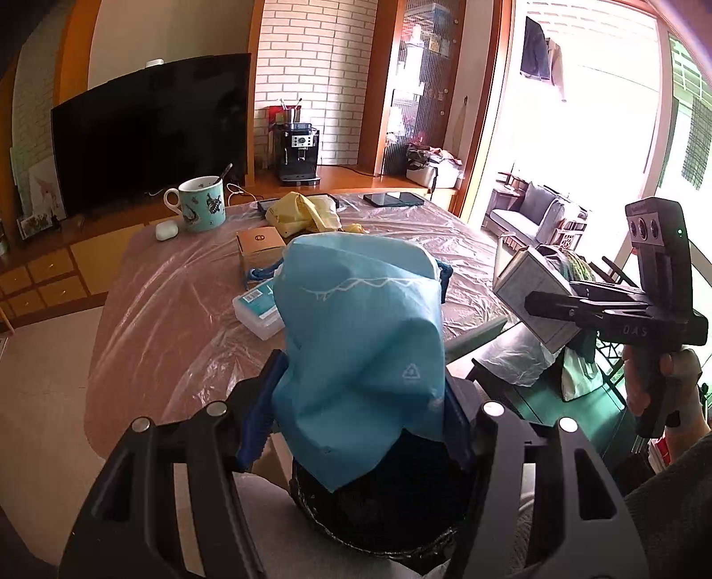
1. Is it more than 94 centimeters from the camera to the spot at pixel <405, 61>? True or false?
True.
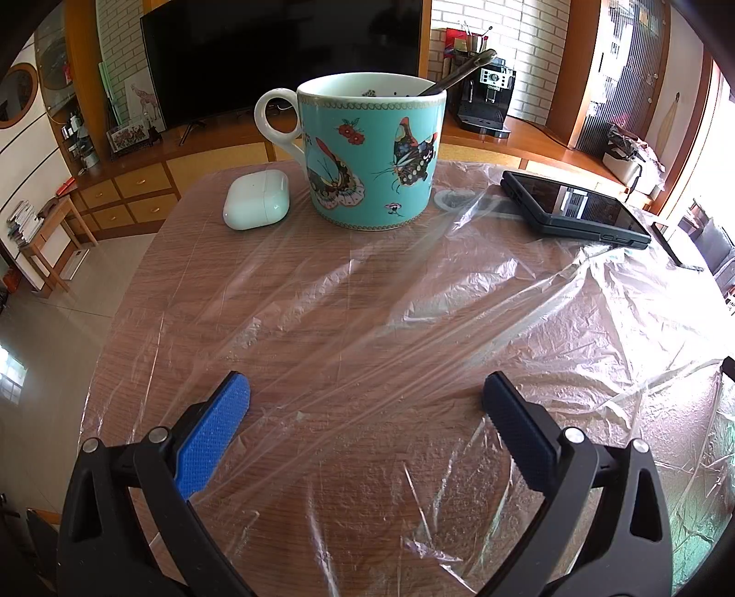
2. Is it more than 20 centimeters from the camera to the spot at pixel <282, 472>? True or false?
False.
